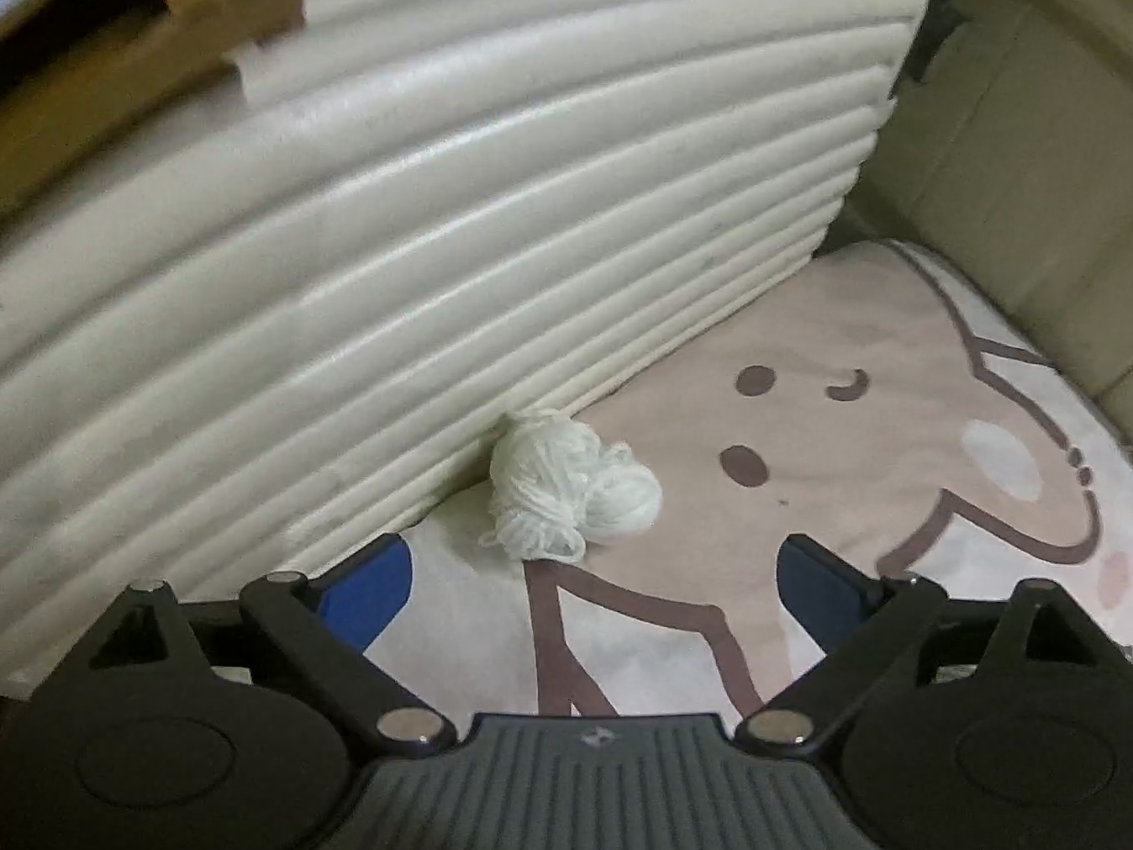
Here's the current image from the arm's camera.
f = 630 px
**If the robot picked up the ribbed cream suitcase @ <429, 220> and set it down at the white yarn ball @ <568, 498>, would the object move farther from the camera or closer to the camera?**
Farther.

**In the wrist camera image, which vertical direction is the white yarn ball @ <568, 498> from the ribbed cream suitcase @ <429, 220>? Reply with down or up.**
Down.

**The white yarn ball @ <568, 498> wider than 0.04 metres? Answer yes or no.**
Yes.

